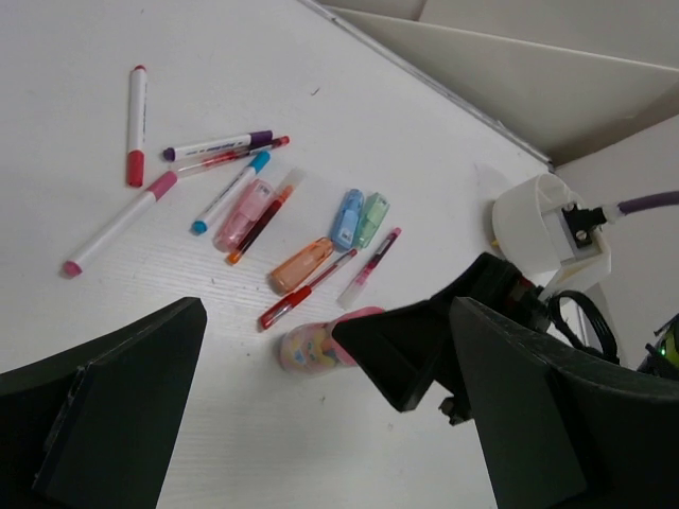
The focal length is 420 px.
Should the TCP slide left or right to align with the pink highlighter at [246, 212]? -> Left
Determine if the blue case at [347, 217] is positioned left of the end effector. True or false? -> False
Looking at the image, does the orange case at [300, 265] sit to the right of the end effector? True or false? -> False
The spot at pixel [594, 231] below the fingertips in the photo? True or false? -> False
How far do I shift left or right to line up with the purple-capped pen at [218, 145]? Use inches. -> Left 4.6 in
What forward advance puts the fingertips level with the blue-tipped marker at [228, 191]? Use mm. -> 220 mm
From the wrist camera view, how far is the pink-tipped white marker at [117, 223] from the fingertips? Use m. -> 0.255 m
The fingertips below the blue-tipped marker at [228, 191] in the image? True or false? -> True
